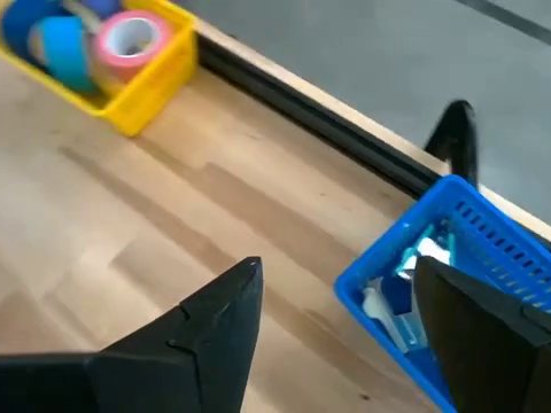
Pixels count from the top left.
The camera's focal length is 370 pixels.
> So how far away from us is the spot at [538, 57] in this picture? In cm, please.
135.1 cm.
> What's the range from the camera to the blue basket at [509, 275]? In cm, please.
24.4 cm.
> Can you tell if the spot at [212, 184] is closer to the camera than the spot at [524, 154]? True or false?
True.
> Could you estimate how far the black rail at [313, 109] is from the camera? In cm, please.
31.3 cm.
